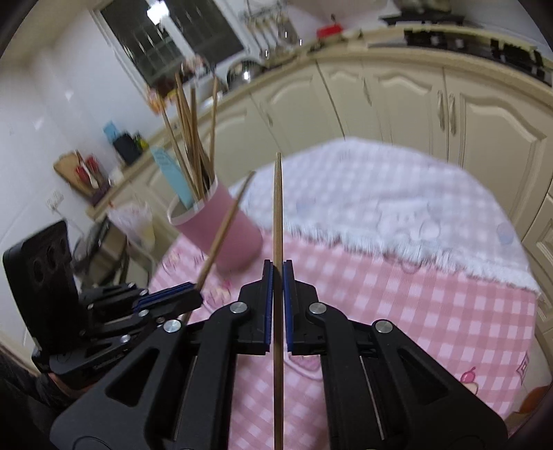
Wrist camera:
1. How much more distant from the viewpoint is the spot at (195, 51) than the spot at (418, 147)?
[A] 994 millimeters [B] 1943 millimeters [C] 509 millimeters
C
2. How far is the spot at (376, 58) away from the spot at (404, 59)?
[A] 146 millimeters [B] 315 millimeters [C] 31 millimeters [D] 68 millimeters
A
3. Compute the depth of the spot at (404, 59) in camera coordinates.
[A] 102 millimeters [B] 220 millimeters [C] 475 millimeters [D] 1023 millimeters
C
4. Estimate how far from the lens the spot at (303, 286) is.
[A] 99 millimeters [B] 156 millimeters
A
5. what's the real distance the spot at (418, 147) to the spot at (303, 286)
[A] 891 millimeters [B] 1721 millimeters
A
6. Relative to the camera, is the spot at (265, 34) nearer than the spot at (376, 58)?
[A] Yes [B] No
B
